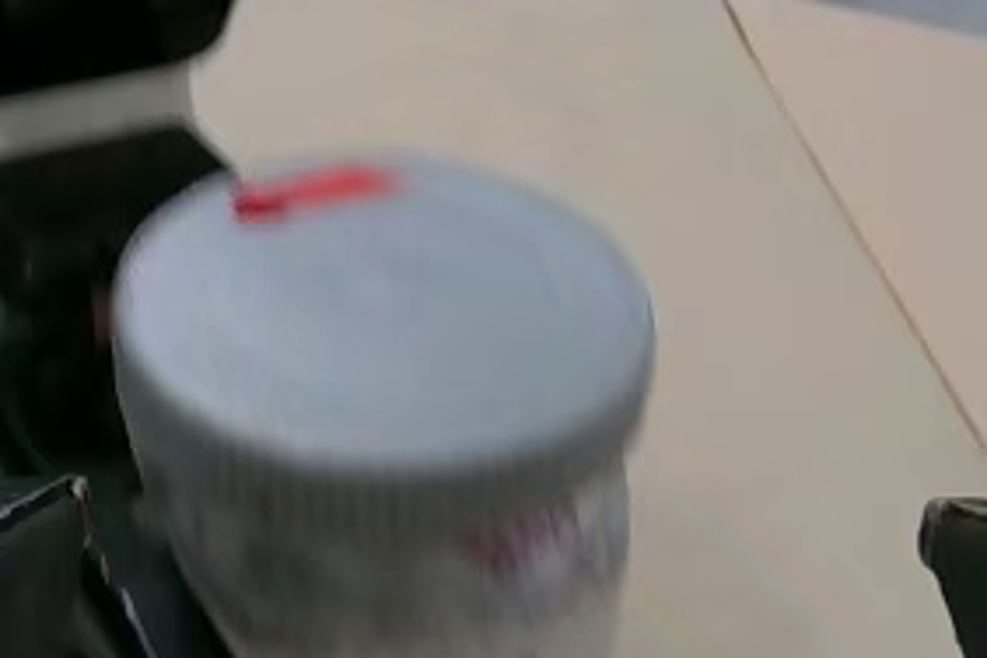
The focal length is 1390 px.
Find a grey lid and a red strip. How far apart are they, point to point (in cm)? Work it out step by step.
Grey lid: pixel (358, 341), depth ≈ 13.8 cm
Red strip: pixel (341, 183), depth ≈ 15.7 cm
Difference in the image plane ≈ 1.9 cm
Depth difference = 15.7 - 13.8 = 1.9 cm
Straight-line distance = sqrt(difference in the image plane^2 + depth difference^2) = sqrt(1.9^2 + 1.9^2) = 2.7 cm
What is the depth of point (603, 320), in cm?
14.4
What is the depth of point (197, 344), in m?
0.137
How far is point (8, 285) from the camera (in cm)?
20.1
